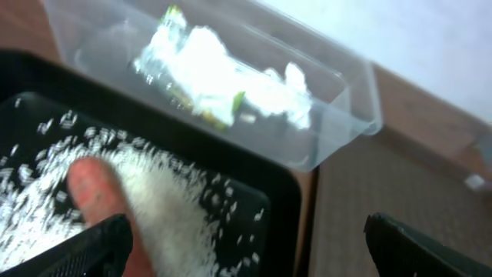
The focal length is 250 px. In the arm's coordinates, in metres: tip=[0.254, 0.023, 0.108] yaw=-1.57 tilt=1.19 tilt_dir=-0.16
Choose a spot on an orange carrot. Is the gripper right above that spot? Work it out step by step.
Orange carrot: at (94, 185)
Where the gripper would land: below the image
Offset right in the image ~ -0.077 m
Offset up in the image ~ 0.049 m
Image right, in the arm's axes = (cos(yaw), sin(yaw)) = (cos(-1.57), sin(-1.57)) = (0.001, -1.000)
Image up, in the arm's axes = (-sin(yaw), cos(yaw)) = (1.000, 0.001)
Move = offset right * image right + offset up * image up = -0.077 * (0.001, -1.000) + 0.049 * (1.000, 0.001) = (0.049, 0.077) m
Target = tip + move = (0.254, 0.023) + (0.049, 0.077) = (0.303, 0.100) m
Distance to move = sqrt(0.049**2 + 0.077**2) = 0.091 m
Lined up (within 0.02 m)? 0.091 >= 0.02, so no
